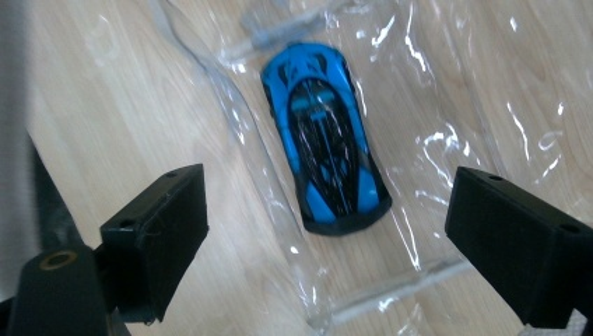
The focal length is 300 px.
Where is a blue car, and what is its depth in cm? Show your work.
Position in the image: (343, 195)
Opposite edges: (297, 43), (353, 231)
Size in pixels = sqrt((353 - 297)^2 + (231 - 43)^2) = 196 px
Physical size: about 14.9 cm
Distance = focal length * physical size / size in pixels = 300 * 14.9 / 196 = 22.8 cm
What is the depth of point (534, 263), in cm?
6.7
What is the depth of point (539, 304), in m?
0.07
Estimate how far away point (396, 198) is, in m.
0.26
